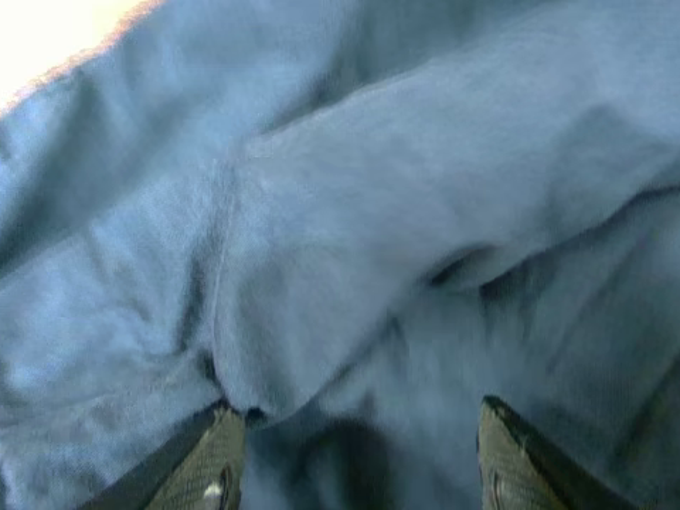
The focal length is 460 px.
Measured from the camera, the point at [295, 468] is 4.6 in away.
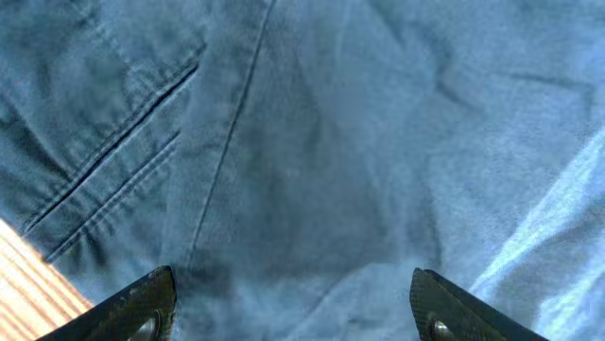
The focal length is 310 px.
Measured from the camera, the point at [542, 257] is 4.7 in away.
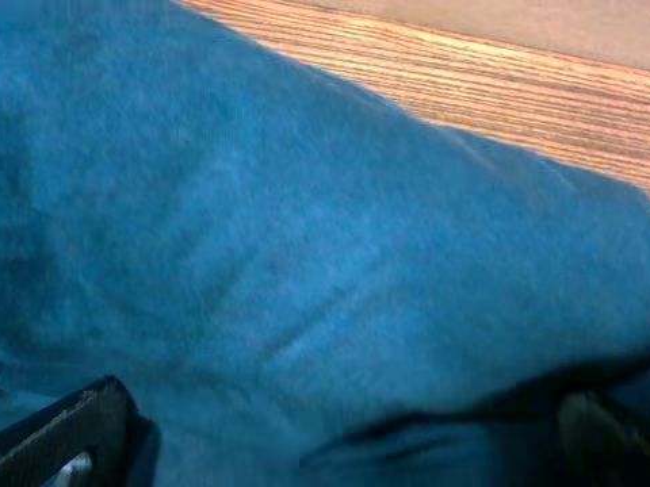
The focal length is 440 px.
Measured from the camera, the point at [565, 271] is 3.2 in away.
